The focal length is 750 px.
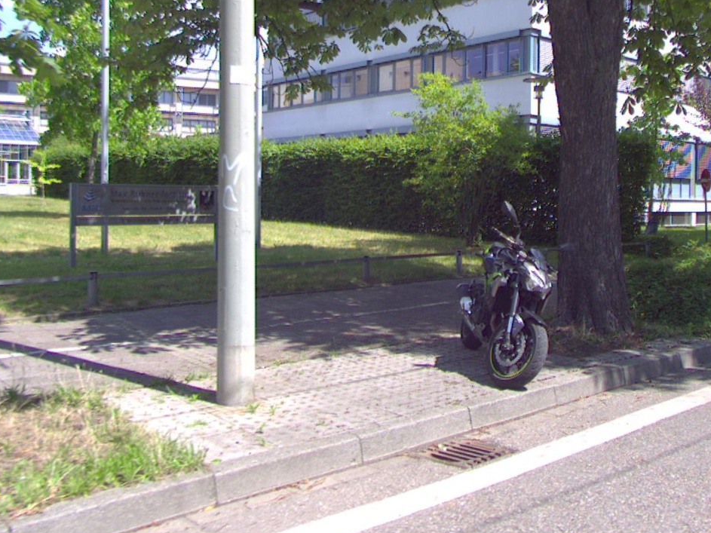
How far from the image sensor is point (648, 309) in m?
9.09

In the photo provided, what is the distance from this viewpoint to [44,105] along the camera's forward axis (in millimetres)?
24043

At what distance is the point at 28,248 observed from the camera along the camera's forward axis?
54.2 ft

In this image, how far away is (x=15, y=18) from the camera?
4829mm

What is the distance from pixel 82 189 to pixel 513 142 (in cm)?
1058

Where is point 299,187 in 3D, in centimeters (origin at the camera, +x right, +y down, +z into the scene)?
(-200, -276, 2686)

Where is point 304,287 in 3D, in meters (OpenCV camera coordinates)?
(-0.73, 0.29, 10.93)

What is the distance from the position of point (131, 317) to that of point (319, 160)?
17.3m

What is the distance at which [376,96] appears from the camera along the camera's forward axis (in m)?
32.7

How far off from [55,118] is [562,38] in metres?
20.0

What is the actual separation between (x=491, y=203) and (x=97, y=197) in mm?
11186

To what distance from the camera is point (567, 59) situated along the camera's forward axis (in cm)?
768

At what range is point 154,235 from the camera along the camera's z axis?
20154 mm

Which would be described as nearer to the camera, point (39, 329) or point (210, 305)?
point (39, 329)

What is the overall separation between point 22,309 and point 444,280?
21.3 ft

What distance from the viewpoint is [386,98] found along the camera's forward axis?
32.0 meters

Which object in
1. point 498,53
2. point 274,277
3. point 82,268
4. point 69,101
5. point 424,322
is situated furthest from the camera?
point 498,53

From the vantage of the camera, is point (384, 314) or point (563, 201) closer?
point (563, 201)

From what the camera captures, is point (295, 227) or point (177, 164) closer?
point (295, 227)

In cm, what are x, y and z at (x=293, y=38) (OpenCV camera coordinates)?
(-91, -321, 1074)

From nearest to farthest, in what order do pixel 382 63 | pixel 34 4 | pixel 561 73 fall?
pixel 34 4
pixel 561 73
pixel 382 63

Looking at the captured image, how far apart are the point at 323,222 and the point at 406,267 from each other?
1320cm

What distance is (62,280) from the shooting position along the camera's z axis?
1053cm
